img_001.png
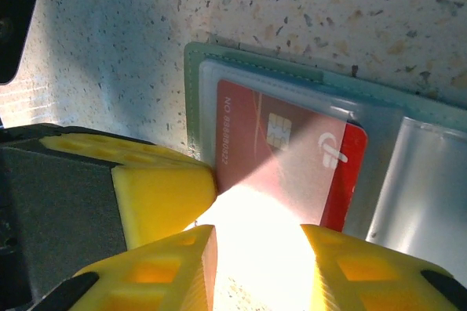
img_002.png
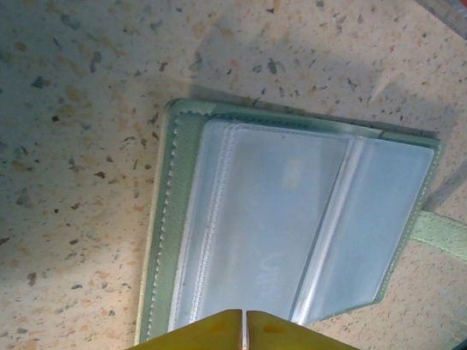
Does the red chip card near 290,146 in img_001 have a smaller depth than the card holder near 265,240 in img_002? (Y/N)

Y

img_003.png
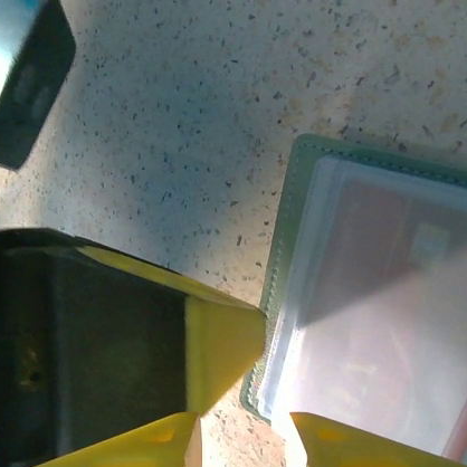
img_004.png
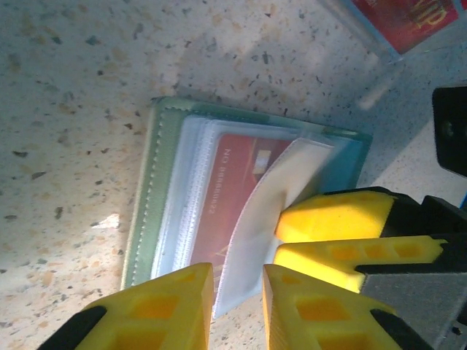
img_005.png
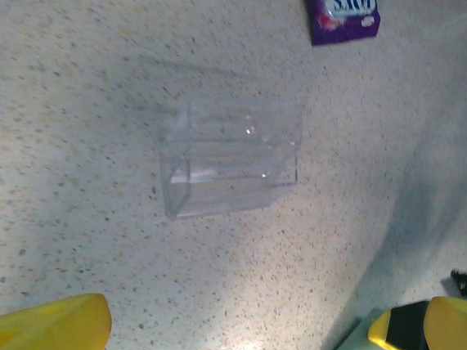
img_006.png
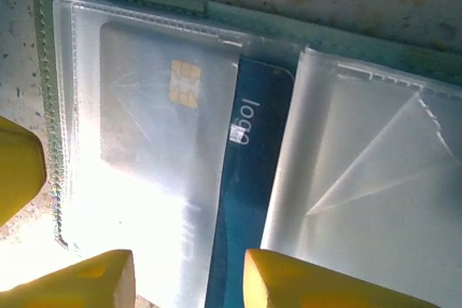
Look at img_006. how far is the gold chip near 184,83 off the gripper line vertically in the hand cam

up by 1.3 in

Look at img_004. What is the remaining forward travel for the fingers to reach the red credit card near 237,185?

1.4 in

